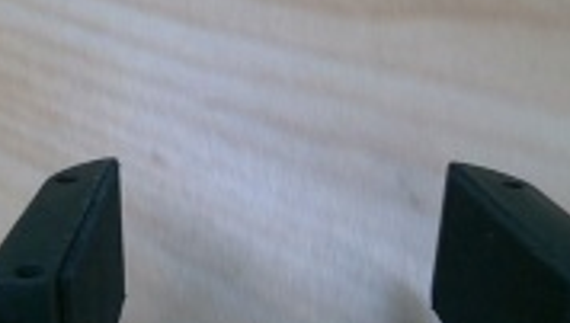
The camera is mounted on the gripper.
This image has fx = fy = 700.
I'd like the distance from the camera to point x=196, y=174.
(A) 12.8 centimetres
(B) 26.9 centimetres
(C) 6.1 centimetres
A
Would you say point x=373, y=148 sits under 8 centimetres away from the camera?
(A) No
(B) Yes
A
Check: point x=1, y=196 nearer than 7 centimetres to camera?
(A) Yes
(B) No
B
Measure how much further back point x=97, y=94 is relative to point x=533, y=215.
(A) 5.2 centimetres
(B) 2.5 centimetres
A
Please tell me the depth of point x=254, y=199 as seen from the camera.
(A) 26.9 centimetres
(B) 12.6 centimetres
B
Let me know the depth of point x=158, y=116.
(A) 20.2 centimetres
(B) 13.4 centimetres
B
